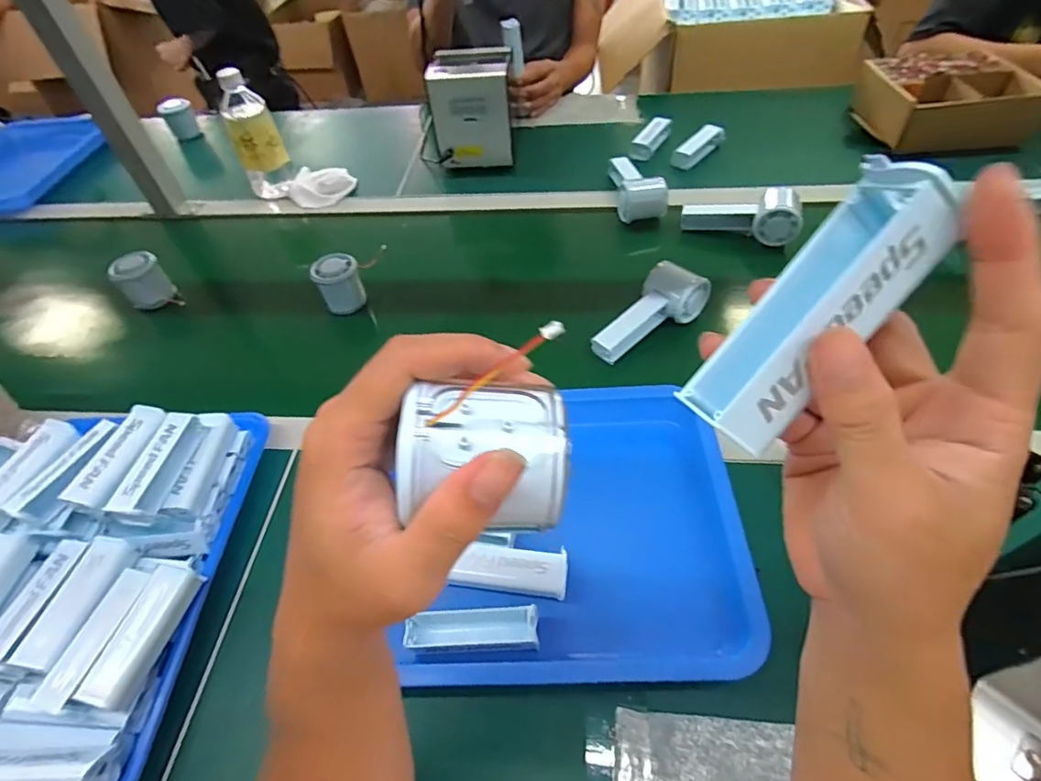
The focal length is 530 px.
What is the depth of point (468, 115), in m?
0.82
